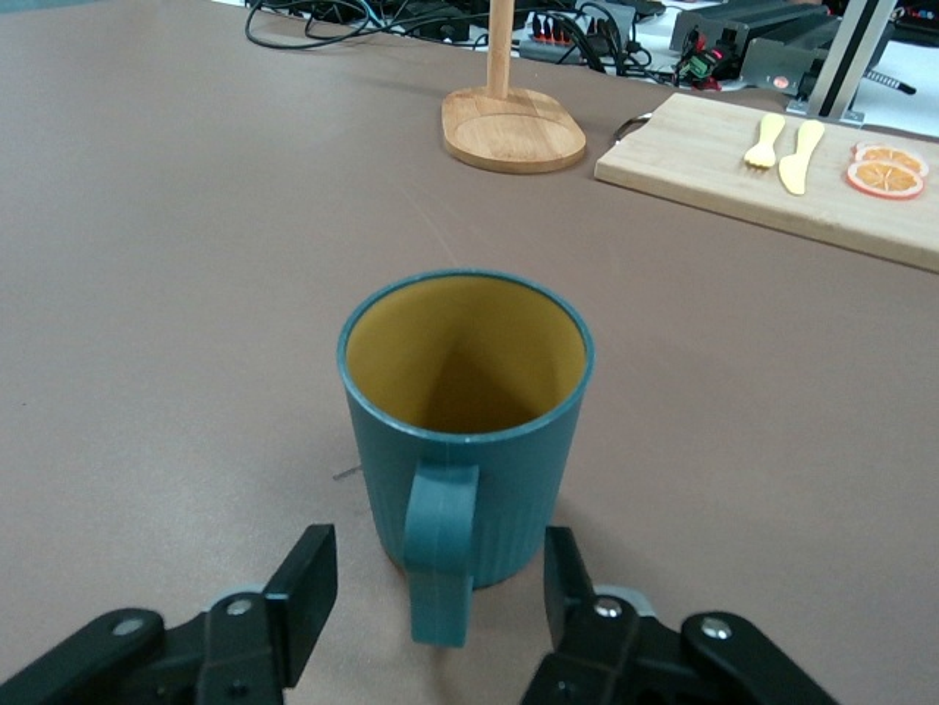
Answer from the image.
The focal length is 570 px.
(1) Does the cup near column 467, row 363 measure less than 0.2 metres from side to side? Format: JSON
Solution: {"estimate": true}
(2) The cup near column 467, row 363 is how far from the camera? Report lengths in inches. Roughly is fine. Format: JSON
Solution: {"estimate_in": 9}
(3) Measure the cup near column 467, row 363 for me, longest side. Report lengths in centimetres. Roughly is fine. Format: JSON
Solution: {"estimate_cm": 12}
